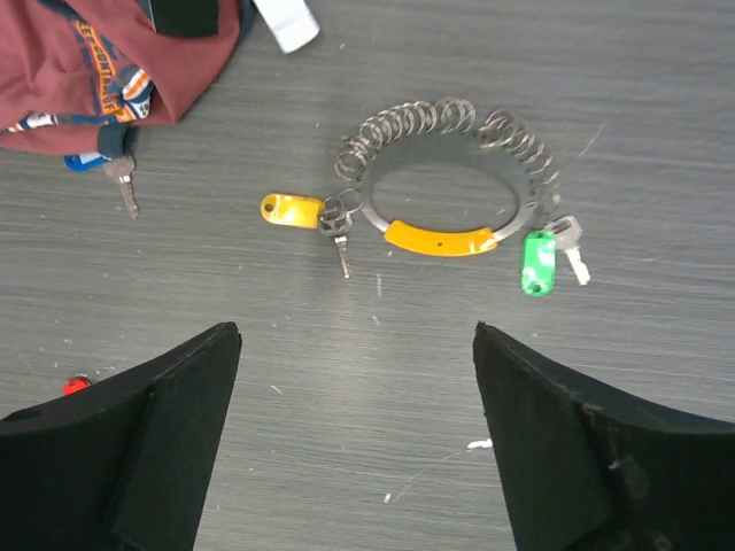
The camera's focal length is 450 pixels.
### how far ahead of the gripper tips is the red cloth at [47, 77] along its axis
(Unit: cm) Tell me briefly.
20.8 cm.

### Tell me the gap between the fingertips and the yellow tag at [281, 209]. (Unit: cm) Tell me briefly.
roughly 20.3 cm

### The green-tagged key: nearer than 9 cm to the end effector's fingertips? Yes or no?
No

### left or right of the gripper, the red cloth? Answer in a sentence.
That's left.

